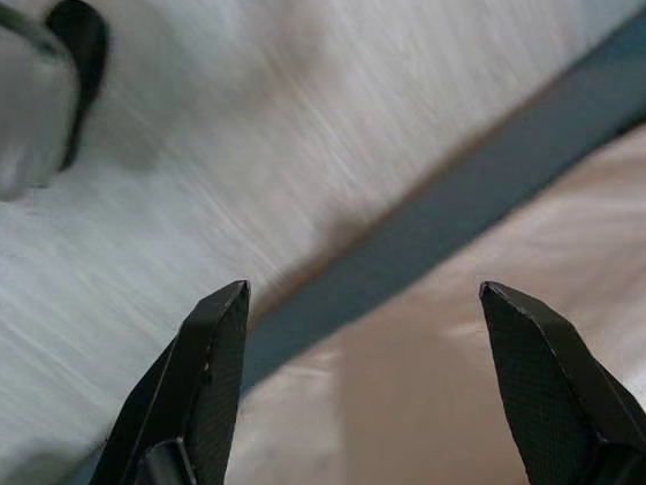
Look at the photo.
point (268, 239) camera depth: 26 inches
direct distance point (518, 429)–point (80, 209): 23 inches
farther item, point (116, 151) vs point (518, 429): point (116, 151)
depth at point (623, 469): 3 inches
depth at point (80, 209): 22 inches
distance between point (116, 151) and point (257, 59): 8 inches
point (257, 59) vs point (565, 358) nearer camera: point (565, 358)
